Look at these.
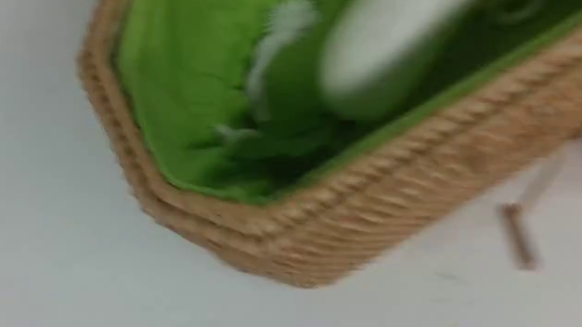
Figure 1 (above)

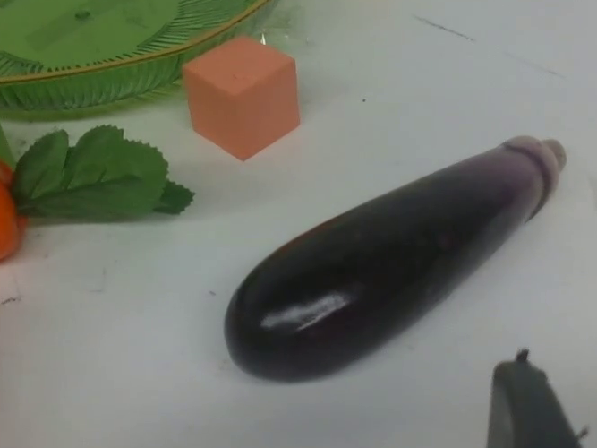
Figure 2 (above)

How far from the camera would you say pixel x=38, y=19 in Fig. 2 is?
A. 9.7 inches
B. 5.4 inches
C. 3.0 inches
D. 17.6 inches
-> D
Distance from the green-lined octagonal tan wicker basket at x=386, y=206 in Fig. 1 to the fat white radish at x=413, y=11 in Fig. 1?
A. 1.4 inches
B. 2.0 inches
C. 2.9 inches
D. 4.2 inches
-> D
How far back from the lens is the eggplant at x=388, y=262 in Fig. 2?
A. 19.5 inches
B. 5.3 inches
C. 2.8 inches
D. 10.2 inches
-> D
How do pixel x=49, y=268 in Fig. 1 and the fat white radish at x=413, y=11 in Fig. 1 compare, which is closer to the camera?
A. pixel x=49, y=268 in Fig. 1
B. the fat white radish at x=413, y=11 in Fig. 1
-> B
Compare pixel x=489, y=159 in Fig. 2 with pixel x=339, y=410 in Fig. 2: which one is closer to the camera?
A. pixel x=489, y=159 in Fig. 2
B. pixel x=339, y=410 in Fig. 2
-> B
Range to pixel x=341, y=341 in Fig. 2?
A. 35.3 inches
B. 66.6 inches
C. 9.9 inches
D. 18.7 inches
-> C
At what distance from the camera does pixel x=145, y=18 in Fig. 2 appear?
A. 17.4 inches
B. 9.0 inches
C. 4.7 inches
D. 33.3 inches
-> A
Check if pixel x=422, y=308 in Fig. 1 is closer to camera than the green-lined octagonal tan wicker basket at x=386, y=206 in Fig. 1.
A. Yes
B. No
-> B
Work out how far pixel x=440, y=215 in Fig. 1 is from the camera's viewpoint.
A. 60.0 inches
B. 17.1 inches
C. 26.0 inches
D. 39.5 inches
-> B
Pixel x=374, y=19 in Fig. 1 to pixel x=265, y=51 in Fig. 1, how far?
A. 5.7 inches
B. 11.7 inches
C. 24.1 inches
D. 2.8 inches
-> D
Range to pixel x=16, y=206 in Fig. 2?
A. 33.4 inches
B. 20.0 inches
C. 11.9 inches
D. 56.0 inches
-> C
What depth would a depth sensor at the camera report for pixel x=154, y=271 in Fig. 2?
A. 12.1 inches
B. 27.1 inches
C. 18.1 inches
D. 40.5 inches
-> A
